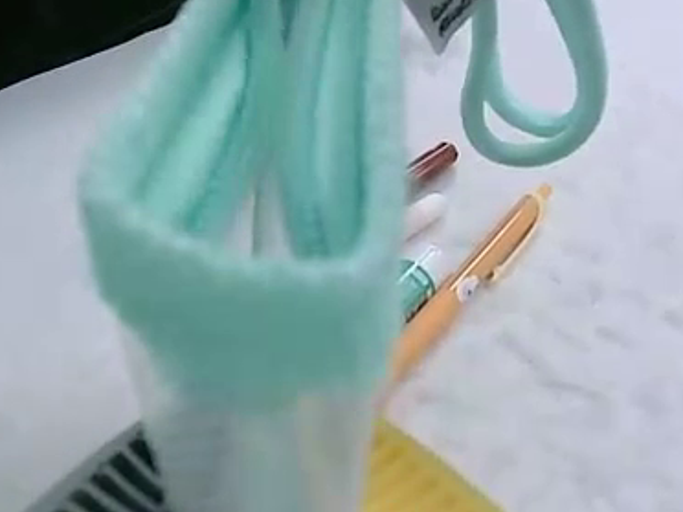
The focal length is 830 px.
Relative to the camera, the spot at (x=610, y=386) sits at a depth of 30.4 centimetres.
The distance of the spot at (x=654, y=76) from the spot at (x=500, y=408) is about 22.2 centimetres.
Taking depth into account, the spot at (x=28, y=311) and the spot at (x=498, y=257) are 20.5 centimetres apart.
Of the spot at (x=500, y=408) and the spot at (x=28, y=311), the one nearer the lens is the spot at (x=500, y=408).
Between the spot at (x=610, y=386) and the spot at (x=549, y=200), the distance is 10.0 centimetres.
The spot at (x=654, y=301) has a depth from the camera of 32.9 centimetres.
